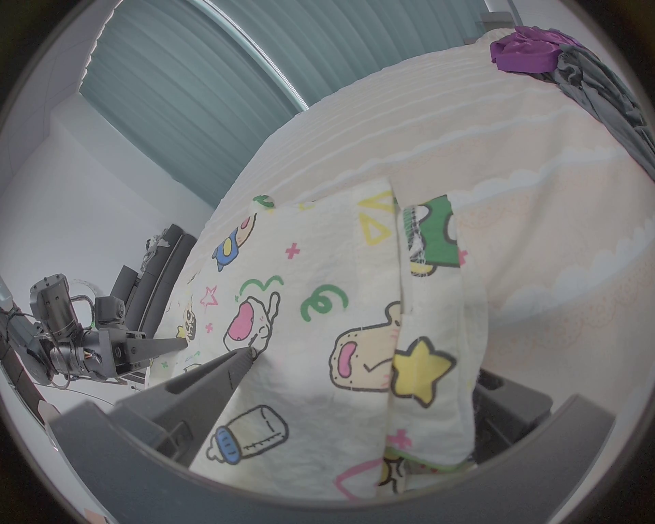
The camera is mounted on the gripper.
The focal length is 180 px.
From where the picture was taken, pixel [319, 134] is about 0.331 metres away.
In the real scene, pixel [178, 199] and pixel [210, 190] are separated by 0.382 metres, point to point.
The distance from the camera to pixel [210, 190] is 1.766 metres.
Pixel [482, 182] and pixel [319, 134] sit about 0.354 metres from each other.
